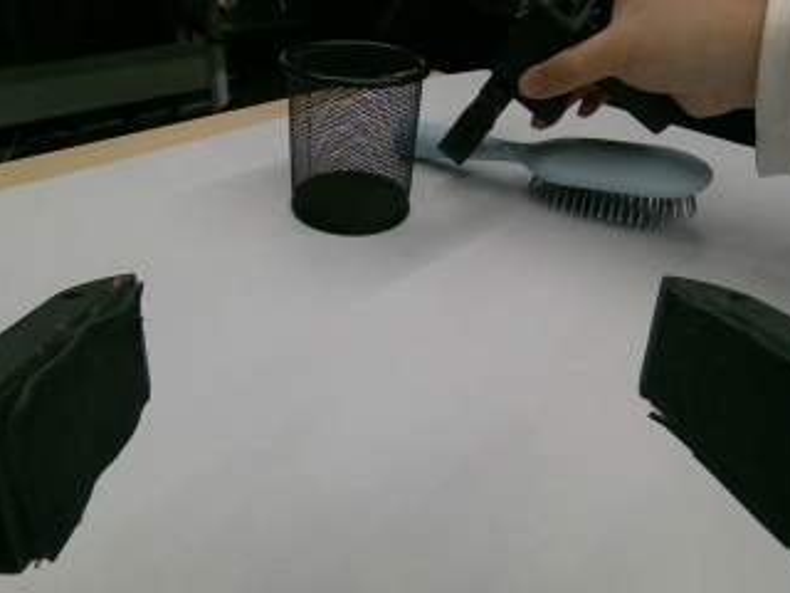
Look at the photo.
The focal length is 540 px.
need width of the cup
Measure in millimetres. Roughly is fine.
roughly 75 mm
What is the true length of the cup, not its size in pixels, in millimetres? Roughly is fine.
roughly 126 mm
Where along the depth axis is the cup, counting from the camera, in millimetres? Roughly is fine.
roughly 285 mm
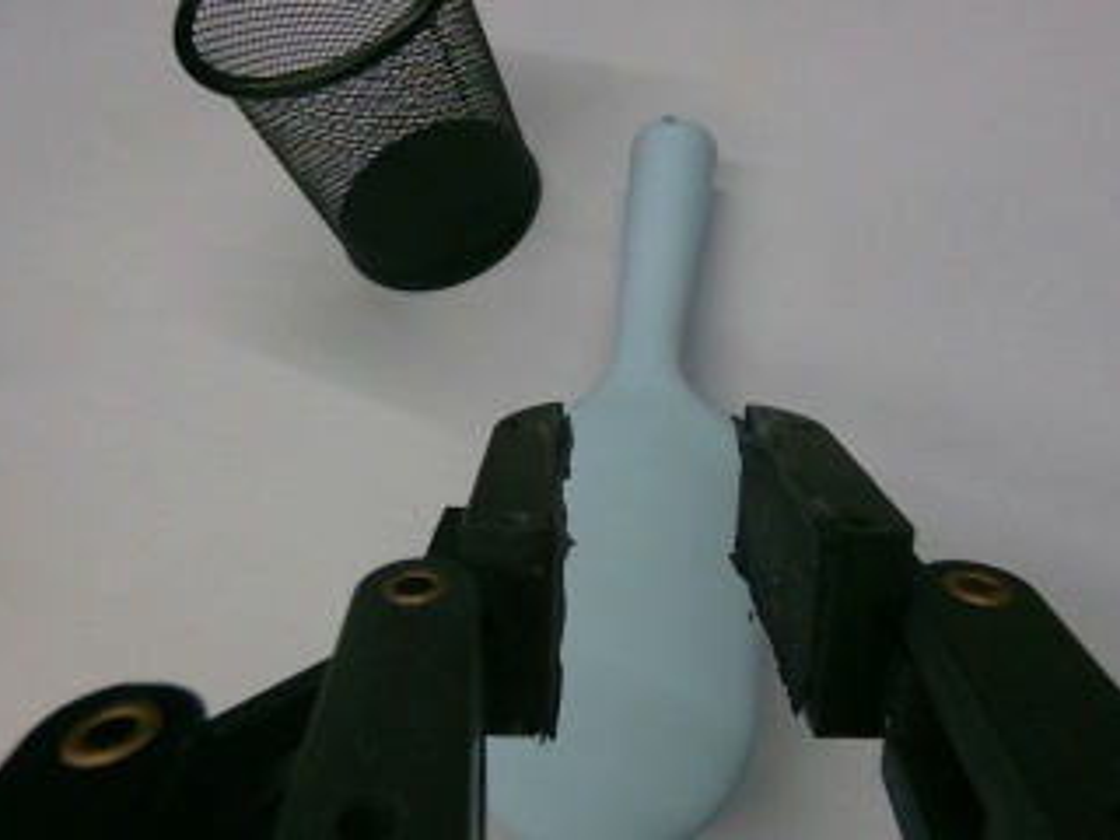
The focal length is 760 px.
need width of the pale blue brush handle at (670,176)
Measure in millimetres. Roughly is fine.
roughly 24 mm
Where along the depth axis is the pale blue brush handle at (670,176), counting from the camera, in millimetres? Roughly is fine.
roughly 246 mm
